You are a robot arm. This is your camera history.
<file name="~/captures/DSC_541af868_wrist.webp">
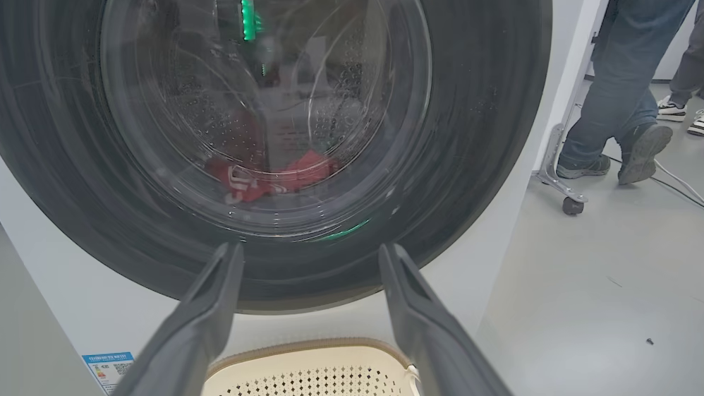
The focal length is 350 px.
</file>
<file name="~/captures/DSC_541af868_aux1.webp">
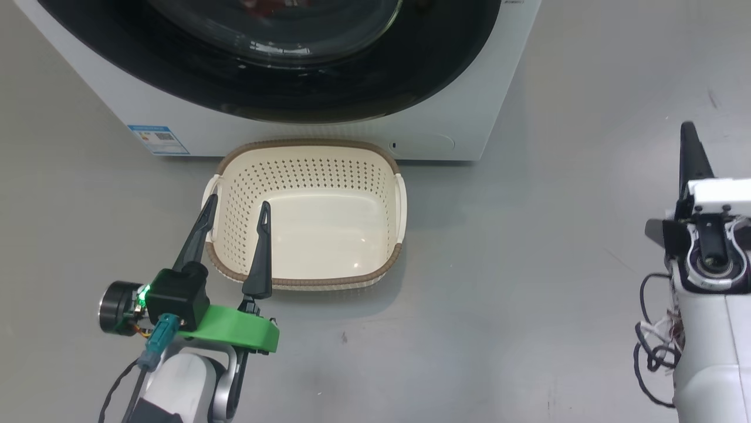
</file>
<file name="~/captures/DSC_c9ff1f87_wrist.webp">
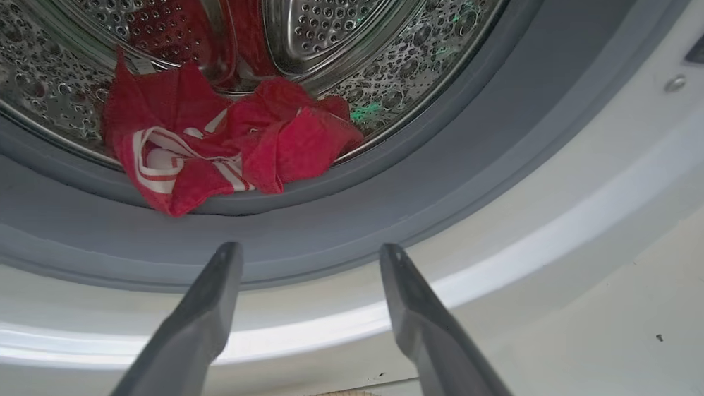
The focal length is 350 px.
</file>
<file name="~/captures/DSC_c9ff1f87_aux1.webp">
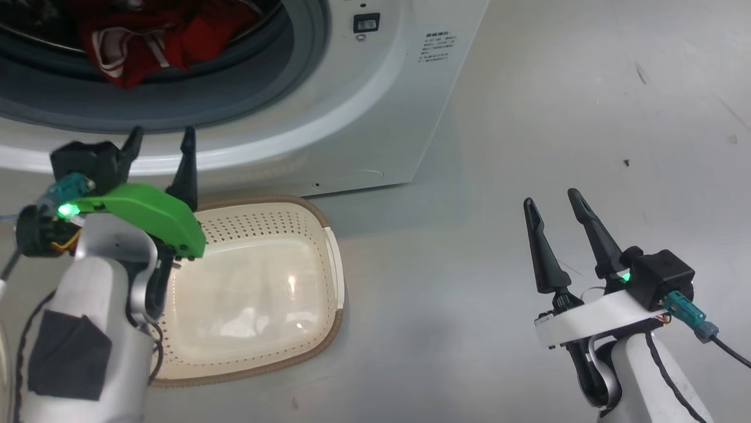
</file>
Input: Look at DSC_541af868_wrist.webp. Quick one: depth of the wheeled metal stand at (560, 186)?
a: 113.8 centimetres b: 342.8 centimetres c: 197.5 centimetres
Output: a
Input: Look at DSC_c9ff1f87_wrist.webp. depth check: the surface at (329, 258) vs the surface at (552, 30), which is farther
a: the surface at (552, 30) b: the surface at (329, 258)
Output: b
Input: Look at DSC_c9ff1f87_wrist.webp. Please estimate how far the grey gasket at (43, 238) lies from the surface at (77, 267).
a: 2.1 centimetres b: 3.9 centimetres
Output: a
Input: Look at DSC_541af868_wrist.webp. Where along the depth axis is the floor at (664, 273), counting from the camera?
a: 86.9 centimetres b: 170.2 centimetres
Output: a
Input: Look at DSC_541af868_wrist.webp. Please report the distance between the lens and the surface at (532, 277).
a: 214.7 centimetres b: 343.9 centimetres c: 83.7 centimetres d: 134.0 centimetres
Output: c
